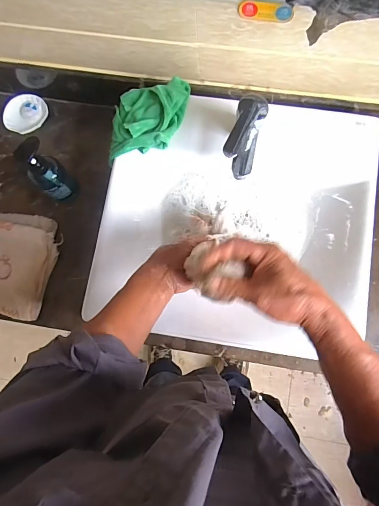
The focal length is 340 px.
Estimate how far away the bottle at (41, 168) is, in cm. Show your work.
Edge pixels: (20, 143), (69, 197)
Physical size ≈ 15.4 cm
Apparent size = √((69 − 20)² + (197 − 143)²) = 73 px
Depth = focal length × physical size / apparent size = 340 × 15.4 / 73 = 71.7 cm
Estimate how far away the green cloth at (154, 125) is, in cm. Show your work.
Edge pixels: (186, 81), (110, 163)
Physical size ≈ 20.7 cm
Apparent size = √((186 − 110)² + (163 − 81)²) = 112 px
Depth = focal length × physical size / apparent size = 340 × 20.7 / 112 = 62.8 cm
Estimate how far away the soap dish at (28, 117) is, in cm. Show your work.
Edge pixels: (2, 114), (48, 114)
Physical size ≈ 11.4 cm
Apparent size = 48 − 2 = 46 px
Depth = focal length × physical size / apparent size = 340 × 11.4 / 46 = 84.3 cm
